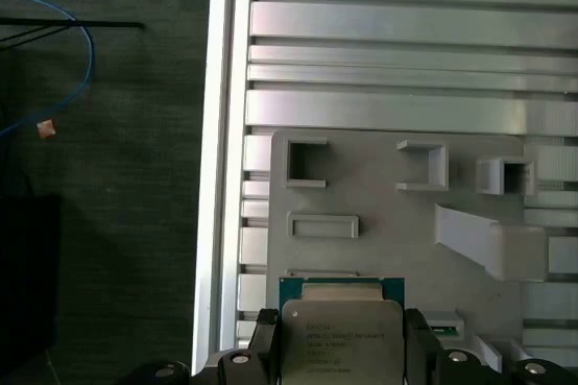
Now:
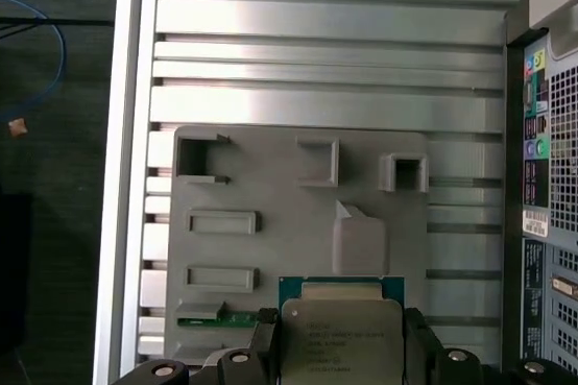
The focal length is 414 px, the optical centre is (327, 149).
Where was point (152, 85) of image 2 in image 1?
[247, 88]
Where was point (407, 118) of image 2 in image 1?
[502, 122]
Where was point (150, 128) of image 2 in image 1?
[245, 132]
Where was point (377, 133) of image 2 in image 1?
[473, 136]
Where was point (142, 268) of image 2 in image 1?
[239, 272]
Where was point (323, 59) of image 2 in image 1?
[418, 64]
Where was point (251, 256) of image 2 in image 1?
[353, 260]
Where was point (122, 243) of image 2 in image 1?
[218, 247]
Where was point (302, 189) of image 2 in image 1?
[400, 193]
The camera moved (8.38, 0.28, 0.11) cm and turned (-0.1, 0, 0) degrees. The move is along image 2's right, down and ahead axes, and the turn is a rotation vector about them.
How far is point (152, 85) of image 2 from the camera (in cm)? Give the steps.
Same point in image 1: (247, 88)
Lens distortion: small
Without the rotation = (247, 88) rotated by (0.1, 0, 0) degrees = (247, 87)
Disparity in x = 247 - 152 = 95 px
Pixels from centre = 247 - 327 = -80 px
Depth = (focal length * move right - pixels from centre * move ahead) / disparity = (414 * 8.38 - (-80) * 0.11) / 95 = (3469.32 - (-8.8)) / 95 = 3478.12 / 95 = 36.6 cm
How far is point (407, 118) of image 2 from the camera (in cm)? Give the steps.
Same point in image 1: (502, 122)
Lens distortion: small
Without the rotation = (502, 122) rotated by (0.1, 0, 0) degrees = (502, 121)
Disparity in x = 502 - 407 = 95 px
Pixels from centre = 502 - 327 = 175 px
Depth = (focal length * move right - pixels from centre * move ahead) / disparity = (414 * 8.38 - 175 * 0.11) / 95 = (3469.32 - 19.25) / 95 = 3450.07 / 95 = 36.3 cm
